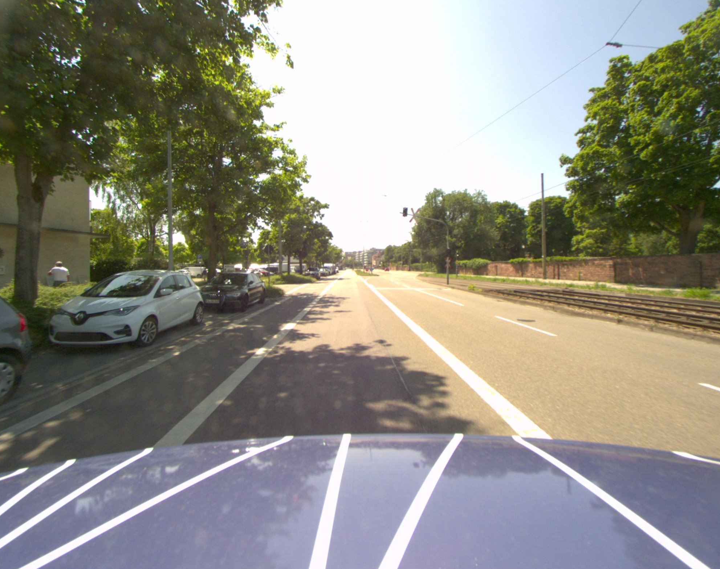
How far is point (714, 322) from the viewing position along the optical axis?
1127 centimetres

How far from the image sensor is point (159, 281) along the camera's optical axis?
767 centimetres

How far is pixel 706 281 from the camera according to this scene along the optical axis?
19.6m

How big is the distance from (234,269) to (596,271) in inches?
1318

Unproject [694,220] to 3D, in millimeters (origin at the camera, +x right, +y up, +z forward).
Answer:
(20190, 3882, 20726)

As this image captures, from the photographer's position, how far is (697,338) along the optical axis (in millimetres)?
8784

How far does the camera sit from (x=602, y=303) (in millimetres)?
16248

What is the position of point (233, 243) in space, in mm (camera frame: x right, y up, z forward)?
(-15070, 4934, 38397)

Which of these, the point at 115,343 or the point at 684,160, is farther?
the point at 684,160

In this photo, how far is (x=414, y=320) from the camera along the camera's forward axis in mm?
10691

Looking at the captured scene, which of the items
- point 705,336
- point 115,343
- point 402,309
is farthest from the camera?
point 402,309

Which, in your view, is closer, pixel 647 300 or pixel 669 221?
pixel 647 300

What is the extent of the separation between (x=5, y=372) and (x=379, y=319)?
27.8 feet

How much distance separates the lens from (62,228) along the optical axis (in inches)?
590

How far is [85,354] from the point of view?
646cm

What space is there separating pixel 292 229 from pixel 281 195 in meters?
20.2

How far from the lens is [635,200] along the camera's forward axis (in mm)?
19845

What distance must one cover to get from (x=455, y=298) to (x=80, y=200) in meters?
20.1

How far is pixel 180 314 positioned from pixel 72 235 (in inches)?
429

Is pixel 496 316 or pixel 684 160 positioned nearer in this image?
pixel 496 316

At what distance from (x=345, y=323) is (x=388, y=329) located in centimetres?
165

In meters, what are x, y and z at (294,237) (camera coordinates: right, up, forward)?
(-7.60, 5.43, 37.34)

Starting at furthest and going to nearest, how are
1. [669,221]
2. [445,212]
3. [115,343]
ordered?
[445,212] > [669,221] > [115,343]
